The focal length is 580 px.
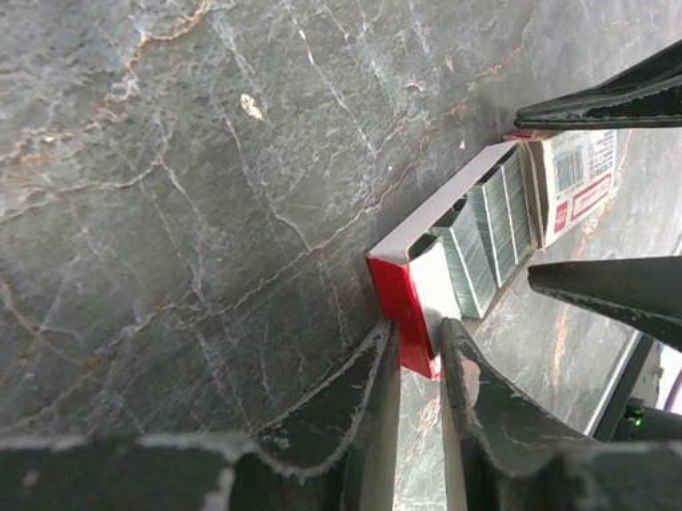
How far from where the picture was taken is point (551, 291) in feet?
0.638

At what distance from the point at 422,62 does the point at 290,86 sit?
0.048 meters

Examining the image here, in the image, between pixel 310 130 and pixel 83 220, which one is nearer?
pixel 83 220

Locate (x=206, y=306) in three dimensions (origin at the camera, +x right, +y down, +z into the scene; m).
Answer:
(-0.024, 0.009, 0.110)

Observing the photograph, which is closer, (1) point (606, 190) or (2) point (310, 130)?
(2) point (310, 130)

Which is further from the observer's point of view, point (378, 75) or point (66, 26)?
point (378, 75)

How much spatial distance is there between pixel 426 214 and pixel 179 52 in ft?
0.242

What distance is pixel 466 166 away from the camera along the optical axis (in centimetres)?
17.1

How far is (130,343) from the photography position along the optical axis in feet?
0.328

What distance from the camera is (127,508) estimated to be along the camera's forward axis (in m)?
0.034

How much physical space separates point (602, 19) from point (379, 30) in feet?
0.561

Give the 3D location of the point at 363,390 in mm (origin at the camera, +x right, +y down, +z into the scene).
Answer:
(4, 22, 96)

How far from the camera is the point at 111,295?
0.097 metres

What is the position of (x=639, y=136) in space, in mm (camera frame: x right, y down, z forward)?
(180, -72, 327)

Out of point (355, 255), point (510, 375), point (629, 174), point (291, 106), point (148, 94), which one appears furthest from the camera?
point (629, 174)

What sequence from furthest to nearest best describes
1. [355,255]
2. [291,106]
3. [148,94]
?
1. [355,255]
2. [291,106]
3. [148,94]

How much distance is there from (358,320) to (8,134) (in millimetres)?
84

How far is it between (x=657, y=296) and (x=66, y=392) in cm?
16.1

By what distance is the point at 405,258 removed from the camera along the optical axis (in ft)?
0.448

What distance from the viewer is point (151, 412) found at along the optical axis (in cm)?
10.4

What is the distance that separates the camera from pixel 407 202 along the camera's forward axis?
15.4 cm

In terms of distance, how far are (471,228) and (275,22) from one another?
0.074 m

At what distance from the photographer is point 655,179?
1.224 ft
